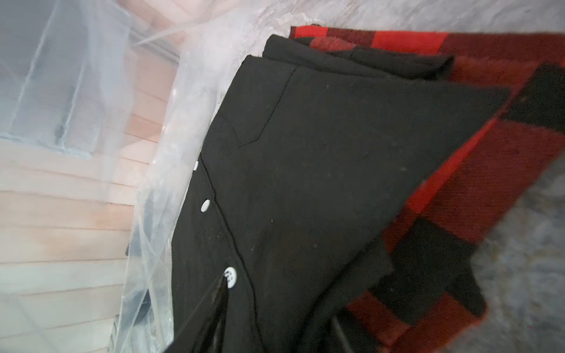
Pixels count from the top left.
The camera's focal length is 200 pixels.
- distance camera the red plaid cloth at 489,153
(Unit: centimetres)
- It's roughly 7.8 centimetres from the lens.
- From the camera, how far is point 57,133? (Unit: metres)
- Its depth is about 0.424 metres.
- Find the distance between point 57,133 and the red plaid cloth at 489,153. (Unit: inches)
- Best guess: 25.6 inches.
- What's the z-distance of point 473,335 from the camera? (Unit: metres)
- Estimated at 0.084 metres.
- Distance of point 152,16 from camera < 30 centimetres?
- No.
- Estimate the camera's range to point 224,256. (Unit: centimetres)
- It's roughly 16.0 centimetres from the lens.
